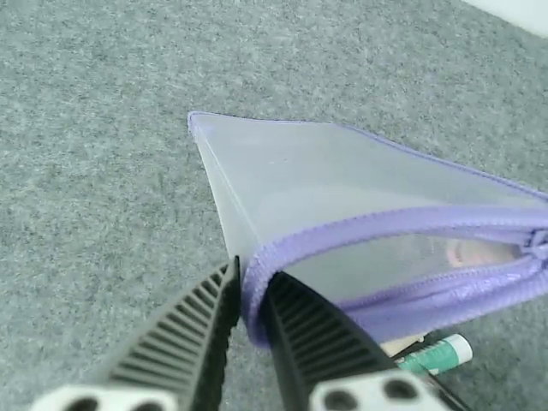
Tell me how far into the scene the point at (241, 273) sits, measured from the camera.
12.9 centimeters.

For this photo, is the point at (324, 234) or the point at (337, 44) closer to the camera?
The point at (324, 234).

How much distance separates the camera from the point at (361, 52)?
34.1 centimeters.

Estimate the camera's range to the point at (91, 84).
28.5 centimeters.

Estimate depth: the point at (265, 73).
31.7 centimeters.

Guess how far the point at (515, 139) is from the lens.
35.4 centimeters.

